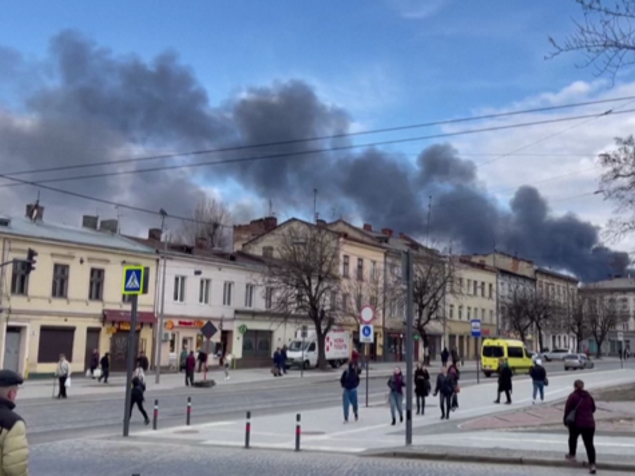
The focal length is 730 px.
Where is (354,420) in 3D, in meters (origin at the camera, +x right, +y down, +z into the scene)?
(1.11, 5.41, 21.58)

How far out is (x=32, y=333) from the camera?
40713mm

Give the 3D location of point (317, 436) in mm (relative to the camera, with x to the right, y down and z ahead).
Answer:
(3, 4904, 18018)

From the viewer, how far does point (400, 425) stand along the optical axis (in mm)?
20338

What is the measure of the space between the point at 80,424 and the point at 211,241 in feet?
183

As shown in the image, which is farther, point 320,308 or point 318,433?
point 320,308

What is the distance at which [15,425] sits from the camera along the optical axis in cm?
512

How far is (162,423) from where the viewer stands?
20.9m

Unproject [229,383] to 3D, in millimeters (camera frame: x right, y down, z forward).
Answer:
(-4869, 8025, 40573)

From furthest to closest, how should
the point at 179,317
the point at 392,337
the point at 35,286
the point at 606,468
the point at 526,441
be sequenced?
the point at 392,337, the point at 179,317, the point at 35,286, the point at 526,441, the point at 606,468

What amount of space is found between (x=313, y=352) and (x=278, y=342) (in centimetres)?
528

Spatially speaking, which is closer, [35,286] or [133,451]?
[133,451]

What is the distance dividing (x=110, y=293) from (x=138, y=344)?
3.81m

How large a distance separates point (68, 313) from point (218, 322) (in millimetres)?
12340

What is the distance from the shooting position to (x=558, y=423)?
1889cm

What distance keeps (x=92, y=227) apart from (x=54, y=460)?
1623 inches

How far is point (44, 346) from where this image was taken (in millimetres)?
41319

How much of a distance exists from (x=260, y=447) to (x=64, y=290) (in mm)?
30141

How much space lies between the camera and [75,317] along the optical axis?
43083mm

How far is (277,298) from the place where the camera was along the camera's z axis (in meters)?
55.4

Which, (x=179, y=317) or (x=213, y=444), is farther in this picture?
(x=179, y=317)

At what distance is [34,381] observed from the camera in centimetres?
3883

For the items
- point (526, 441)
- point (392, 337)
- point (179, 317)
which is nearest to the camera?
point (526, 441)
